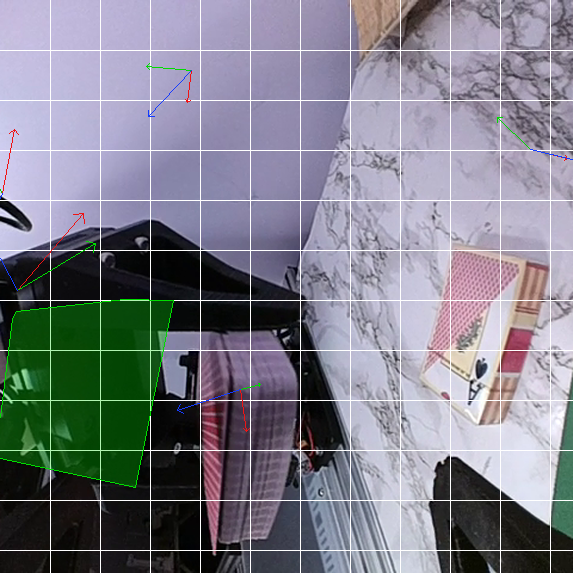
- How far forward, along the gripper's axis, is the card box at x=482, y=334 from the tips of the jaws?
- about 10.3 cm
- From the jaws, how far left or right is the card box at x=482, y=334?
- right 11.8 cm
